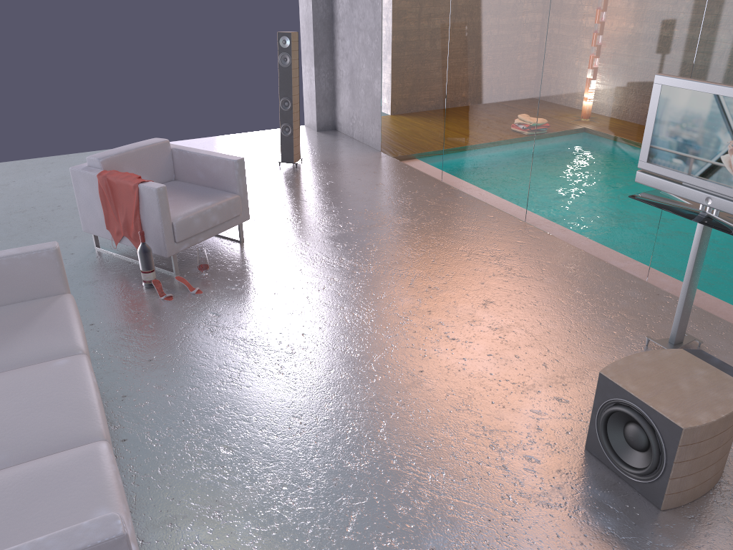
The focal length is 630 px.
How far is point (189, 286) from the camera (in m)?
4.61
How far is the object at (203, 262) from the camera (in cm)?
482.8
